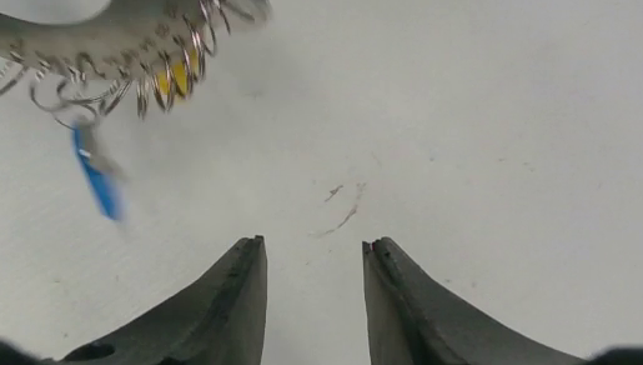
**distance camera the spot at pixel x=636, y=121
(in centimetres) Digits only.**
39.7

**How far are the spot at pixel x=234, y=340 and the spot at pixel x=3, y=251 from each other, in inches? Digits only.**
9.3

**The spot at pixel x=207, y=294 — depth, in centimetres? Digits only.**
9.9

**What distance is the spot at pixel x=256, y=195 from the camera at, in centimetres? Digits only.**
31.5

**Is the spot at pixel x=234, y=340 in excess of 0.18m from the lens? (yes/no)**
No

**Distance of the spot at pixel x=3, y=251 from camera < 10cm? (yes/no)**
No

